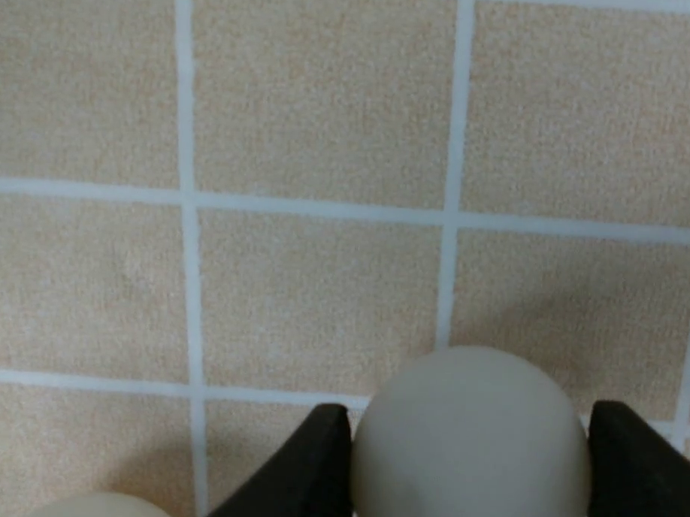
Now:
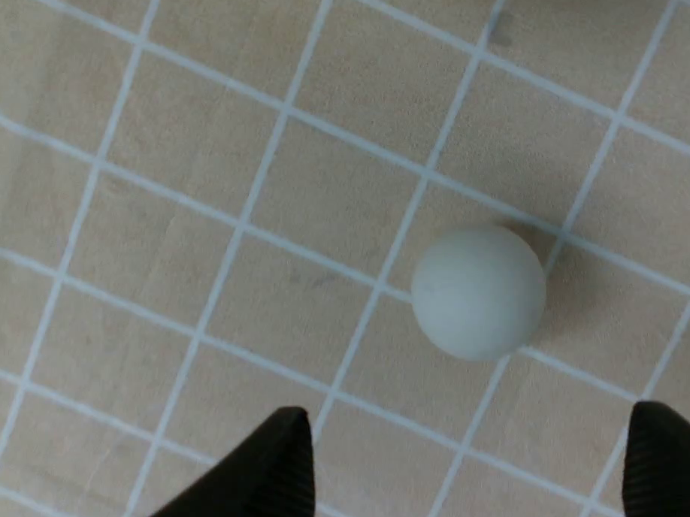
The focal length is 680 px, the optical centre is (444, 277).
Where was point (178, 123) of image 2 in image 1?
out of view
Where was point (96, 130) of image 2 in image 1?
out of view
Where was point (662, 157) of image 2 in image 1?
[50, 401]
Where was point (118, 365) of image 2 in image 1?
out of view
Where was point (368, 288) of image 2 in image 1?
out of view
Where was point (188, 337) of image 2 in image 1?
out of view
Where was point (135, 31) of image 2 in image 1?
out of view
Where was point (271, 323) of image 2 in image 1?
out of view
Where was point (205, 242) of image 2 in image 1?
out of view
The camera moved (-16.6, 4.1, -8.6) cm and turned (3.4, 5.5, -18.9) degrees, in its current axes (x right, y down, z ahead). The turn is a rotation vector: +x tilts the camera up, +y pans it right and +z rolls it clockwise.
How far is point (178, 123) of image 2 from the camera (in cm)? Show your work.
In image 1: out of view, so can't triangulate
Depth by eye ~ 21.4 cm
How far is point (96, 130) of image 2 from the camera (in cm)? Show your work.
In image 1: out of view, so can't triangulate
Depth by eye ~ 21.5 cm
